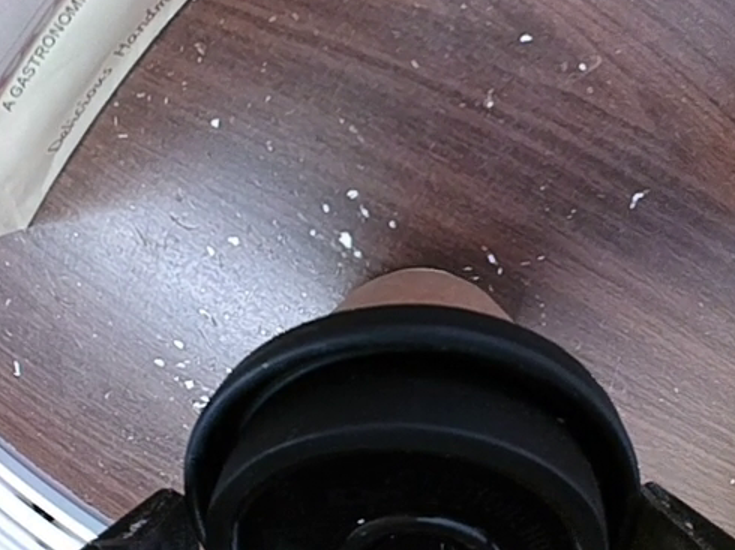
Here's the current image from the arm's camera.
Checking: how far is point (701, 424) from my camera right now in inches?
about 6.9 inches
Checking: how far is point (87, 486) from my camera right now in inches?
about 8.4 inches
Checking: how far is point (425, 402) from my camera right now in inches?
about 2.9 inches
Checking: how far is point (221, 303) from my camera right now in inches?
about 7.2 inches
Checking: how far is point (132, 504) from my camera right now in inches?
about 8.4 inches
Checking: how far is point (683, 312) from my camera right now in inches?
about 6.5 inches
